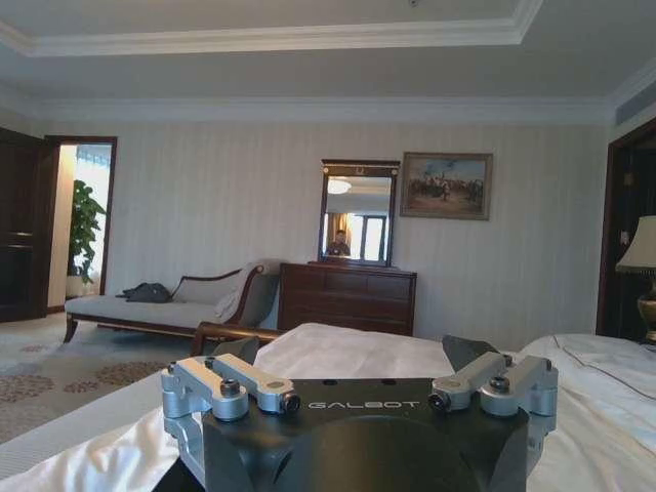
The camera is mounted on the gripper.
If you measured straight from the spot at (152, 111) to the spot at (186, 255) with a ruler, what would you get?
1.54 metres
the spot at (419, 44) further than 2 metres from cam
yes
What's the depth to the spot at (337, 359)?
1.31 metres
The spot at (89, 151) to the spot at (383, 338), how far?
4.17 metres
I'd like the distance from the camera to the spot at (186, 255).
4.03 metres
